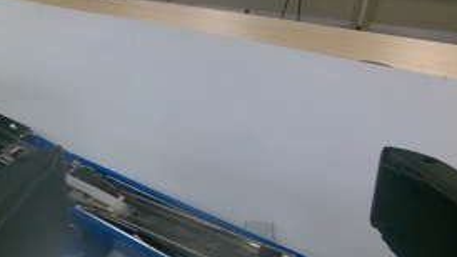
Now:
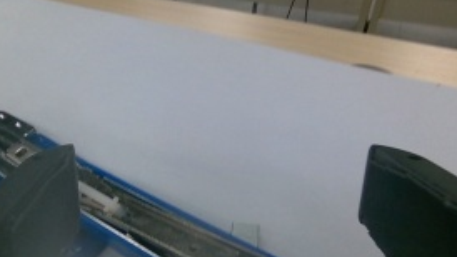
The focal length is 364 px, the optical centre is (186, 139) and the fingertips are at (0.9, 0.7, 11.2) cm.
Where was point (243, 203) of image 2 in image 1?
[254, 201]
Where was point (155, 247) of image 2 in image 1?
[167, 248]
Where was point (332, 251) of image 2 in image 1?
[352, 248]
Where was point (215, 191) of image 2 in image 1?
[224, 189]
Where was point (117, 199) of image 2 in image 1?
[122, 198]
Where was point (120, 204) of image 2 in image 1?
[126, 203]
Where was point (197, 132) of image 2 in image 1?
[201, 130]
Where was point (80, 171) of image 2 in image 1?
[82, 170]
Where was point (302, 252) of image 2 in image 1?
[320, 251]
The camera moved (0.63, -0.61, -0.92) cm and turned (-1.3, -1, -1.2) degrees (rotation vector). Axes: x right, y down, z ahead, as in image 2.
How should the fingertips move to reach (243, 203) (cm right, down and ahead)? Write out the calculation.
Match in image 1: (254, 201)
Lens distortion: small
Corrected for the turn = (254, 201) rotated by (1.3, 1, 1.2) degrees = (259, 194)
Parallax in x = 259 − 243 = 16 px
Pixels from centre = 259 − 186 = 73 px
Depth = (focal length × move right − pixels from centre × move ahead) / parallax = (364 × 0.63 − 73 × (-0.92)) / 16 = (229.32 − (-67.16)) / 16 = 296.48 / 16 = 18.5 cm
Right of the camera = (x − centre x) × depth / focal length = (243 − 186) × 18.5 / 364 = 2.9 cm
Down from the camera = (y − centre y) × depth / focal length = (203 − 139) × 18.5 / 364 = 3.3 cm
Offset = (right, down, depth) − fingertips = (2.9, 3.3, 18.5) − (0.9, 0.7, 11.2) = (2.0, 2.6, 7.3) cm
Would the fingertips close on that exact spot? no
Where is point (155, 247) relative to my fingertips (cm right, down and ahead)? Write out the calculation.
Match in image 1: (167, 248)
Lens distortion: small
Corrected for the turn = (167, 248) rotated by (1.3, 1, 1.2) degrees = (171, 239)
Parallax in x = 171 − 155 = 16 px
Pixels from centre = 171 − 186 = -15 px
Depth = (focal length × move right − pixels from centre × move ahead) / parallax = (364 × 0.63 − (-15) × (-0.92)) / 16 = (229.32 − 13.8) / 16 = 215.52 / 16 = 13.5 cm
Right of the camera = (x − centre x) × depth / focal length = (155 − 186) × 13.5 / 364 = -1.1 cm
Down from the camera = (y − centre y) × depth / focal length = (247 − 139) × 13.5 / 364 = 4.0 cm
Offset = (right, down, depth) − fingertips = (-1.1, 4.0, 13.5) − (0.9, 0.7, 11.2) = (-2.0, 3.3, 2.3) cm
Would the fingertips close on that exact spot? no
